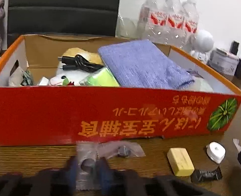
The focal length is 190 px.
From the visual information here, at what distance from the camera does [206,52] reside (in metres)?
0.598

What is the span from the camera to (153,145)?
0.694 ft

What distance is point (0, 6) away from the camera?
0.344m

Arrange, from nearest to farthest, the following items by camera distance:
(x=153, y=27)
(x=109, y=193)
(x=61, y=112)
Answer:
(x=109, y=193) → (x=61, y=112) → (x=153, y=27)

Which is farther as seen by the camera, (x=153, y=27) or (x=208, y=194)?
(x=153, y=27)

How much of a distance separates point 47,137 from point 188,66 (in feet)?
1.010

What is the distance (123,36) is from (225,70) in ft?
1.401

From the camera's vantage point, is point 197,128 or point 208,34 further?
point 208,34

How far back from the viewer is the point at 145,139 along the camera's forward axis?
0.217m

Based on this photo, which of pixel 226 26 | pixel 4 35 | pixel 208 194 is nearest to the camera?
pixel 208 194

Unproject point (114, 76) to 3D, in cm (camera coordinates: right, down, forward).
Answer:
(-0.8, -3.0, 26.1)

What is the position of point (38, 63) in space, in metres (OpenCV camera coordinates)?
(-0.161, -0.071, 0.340)

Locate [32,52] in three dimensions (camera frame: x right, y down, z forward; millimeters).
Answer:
(-166, -93, 325)

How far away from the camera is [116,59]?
275mm

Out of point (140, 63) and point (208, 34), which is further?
point (208, 34)

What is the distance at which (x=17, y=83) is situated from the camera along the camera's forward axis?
195mm

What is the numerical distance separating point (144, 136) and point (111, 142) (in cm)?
4.2

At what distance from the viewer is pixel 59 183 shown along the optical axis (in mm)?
85

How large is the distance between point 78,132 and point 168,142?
4.45 inches

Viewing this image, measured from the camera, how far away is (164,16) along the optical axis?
0.502m

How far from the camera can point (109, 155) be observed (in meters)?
0.180

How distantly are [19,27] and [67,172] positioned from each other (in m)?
0.381

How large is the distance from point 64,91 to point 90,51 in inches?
9.11
